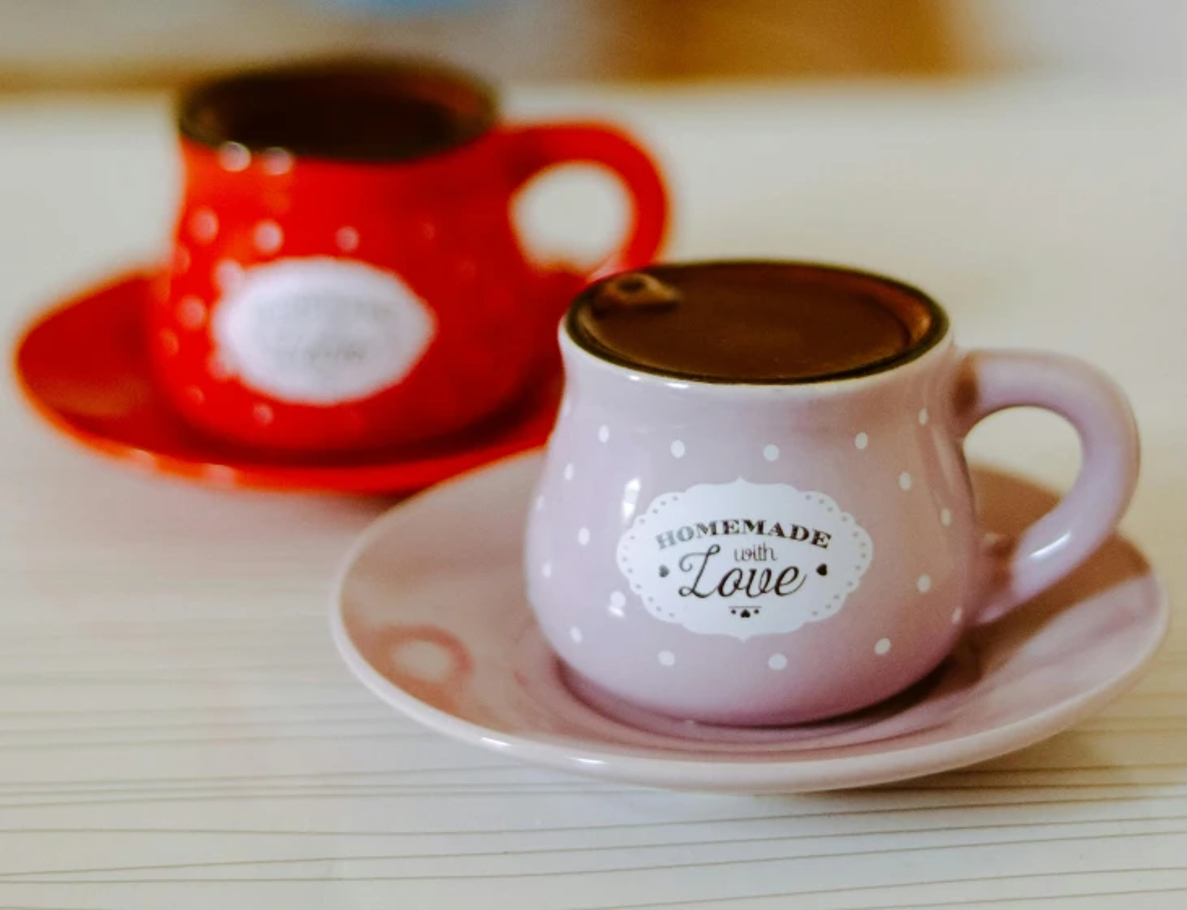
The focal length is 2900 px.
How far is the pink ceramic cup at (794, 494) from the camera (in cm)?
38.3
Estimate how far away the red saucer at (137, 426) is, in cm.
48.0
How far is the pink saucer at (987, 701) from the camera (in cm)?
39.3
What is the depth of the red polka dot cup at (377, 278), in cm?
46.2
